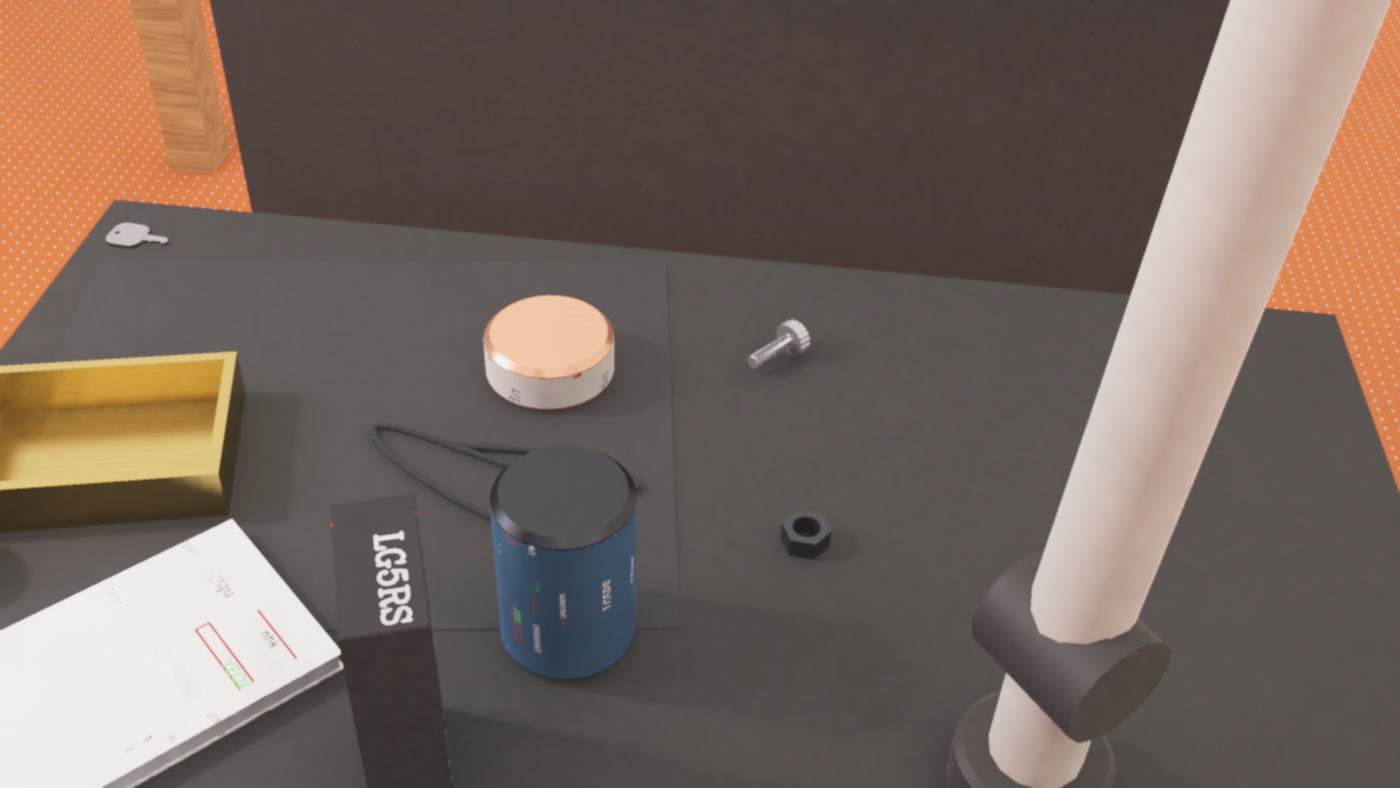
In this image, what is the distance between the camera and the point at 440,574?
0.832 meters

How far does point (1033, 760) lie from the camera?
68.5 cm

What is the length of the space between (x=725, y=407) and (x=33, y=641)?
16.96 inches

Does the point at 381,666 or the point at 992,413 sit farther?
the point at 992,413

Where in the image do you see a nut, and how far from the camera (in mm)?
(805, 525), 864 mm

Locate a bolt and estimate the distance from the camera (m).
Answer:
(785, 342), 0.981 m

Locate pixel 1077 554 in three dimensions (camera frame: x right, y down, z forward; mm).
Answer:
(158, 67, 605)

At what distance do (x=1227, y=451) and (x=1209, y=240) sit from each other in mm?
474

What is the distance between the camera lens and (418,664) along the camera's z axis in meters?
0.615

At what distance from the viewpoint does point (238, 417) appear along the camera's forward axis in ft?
2.997

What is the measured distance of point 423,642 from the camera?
0.606 m

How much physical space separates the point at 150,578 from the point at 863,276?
0.534 metres

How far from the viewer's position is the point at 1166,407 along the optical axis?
54.6cm

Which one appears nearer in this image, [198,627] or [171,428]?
[198,627]

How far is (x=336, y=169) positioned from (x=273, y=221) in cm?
29.1

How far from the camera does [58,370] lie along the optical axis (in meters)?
0.904

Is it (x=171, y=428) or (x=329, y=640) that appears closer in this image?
(x=329, y=640)

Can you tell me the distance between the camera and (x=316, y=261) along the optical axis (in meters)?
1.056

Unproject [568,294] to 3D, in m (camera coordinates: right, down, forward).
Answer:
(-0.094, -0.071, 1.037)
